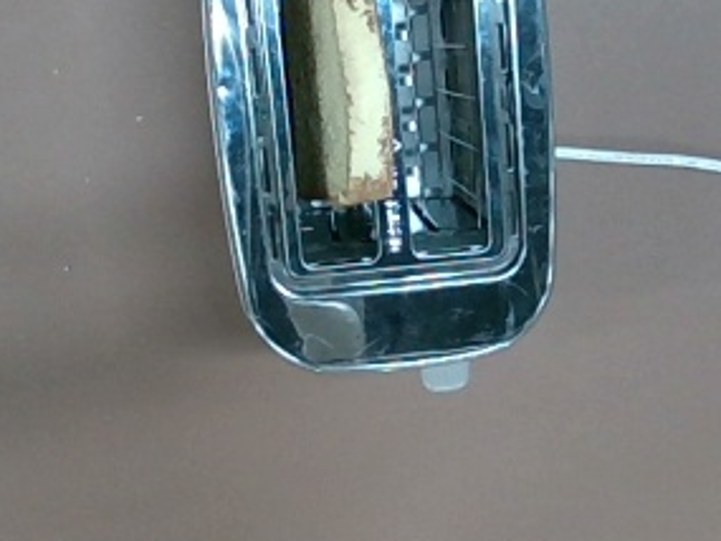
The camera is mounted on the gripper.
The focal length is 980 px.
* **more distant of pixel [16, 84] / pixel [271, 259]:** pixel [16, 84]
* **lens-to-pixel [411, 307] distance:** 470 millimetres
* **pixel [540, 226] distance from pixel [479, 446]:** 253 millimetres
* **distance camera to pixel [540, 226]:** 473 millimetres
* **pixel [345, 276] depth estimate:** 468 millimetres
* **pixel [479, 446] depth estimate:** 683 millimetres
